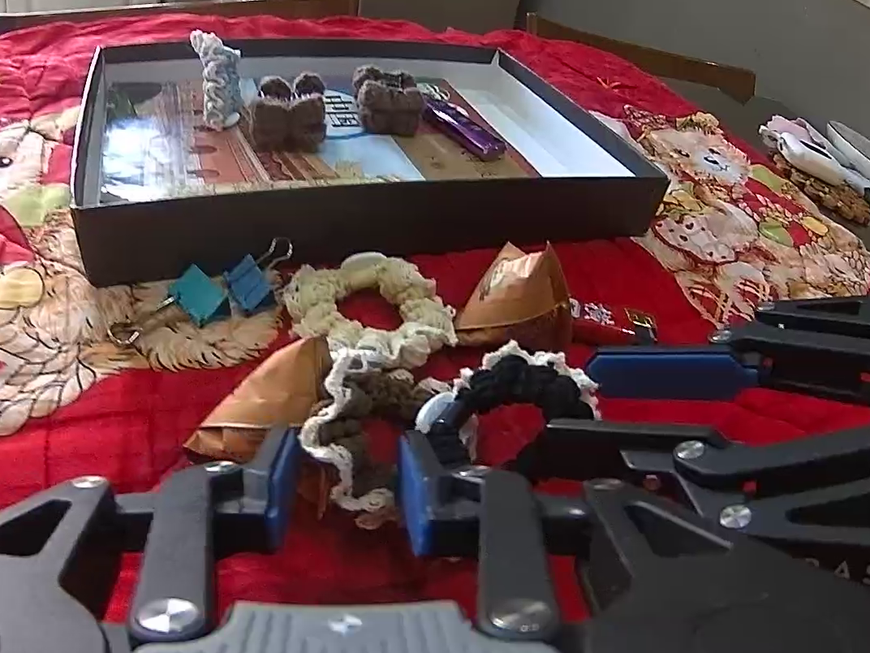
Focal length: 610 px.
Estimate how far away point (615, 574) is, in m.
0.069
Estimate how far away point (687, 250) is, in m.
0.335
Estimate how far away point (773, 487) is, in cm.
10.9
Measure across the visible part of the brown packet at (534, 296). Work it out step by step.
True size: about 4.0 cm
Opposite edges: (471, 296), (569, 296)
Size in pixels = 569 - 471 = 98 px
